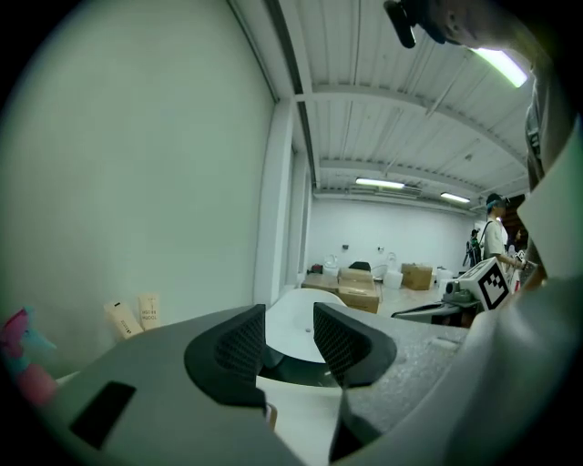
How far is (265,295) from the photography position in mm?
1046

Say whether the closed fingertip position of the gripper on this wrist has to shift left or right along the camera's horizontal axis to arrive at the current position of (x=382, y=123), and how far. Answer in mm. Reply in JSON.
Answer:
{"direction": "right", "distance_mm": 1392}

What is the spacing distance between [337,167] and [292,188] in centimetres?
137.8

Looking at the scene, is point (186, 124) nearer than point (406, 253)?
Yes

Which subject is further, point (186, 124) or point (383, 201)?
point (383, 201)

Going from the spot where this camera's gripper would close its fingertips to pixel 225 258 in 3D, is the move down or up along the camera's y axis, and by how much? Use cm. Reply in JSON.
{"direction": "down", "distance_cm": 9.1}

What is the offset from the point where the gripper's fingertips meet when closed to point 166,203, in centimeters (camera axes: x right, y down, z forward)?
(-47.2, -16.6, 28.4)

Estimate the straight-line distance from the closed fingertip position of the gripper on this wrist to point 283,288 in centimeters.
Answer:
191.0

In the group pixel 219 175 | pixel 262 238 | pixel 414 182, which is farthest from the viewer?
pixel 414 182

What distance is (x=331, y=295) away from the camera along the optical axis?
4.743 ft

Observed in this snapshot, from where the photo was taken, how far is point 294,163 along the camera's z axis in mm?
2220

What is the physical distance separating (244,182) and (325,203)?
3766 millimetres

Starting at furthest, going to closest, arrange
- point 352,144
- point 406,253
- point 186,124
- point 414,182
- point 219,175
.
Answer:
point 406,253
point 414,182
point 352,144
point 219,175
point 186,124

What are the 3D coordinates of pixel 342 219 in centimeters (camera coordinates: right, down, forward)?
(157.1, -45.3, 421.4)

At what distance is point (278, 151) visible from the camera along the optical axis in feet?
3.718

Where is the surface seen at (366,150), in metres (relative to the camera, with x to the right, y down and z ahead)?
(1.481, -1.675, 2.311)

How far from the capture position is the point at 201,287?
0.582 m

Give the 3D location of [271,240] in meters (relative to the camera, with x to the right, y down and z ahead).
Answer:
(-0.171, 0.053, 1.075)

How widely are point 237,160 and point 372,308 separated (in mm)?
2177

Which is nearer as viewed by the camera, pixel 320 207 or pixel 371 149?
pixel 371 149

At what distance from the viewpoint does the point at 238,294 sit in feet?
2.951

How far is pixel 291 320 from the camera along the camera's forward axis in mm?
1330

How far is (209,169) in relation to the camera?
22.93 inches

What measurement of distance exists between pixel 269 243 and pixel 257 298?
0.473 m

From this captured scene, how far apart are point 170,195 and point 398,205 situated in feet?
17.521

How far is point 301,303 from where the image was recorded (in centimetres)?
146.1

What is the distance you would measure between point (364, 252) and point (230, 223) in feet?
13.728
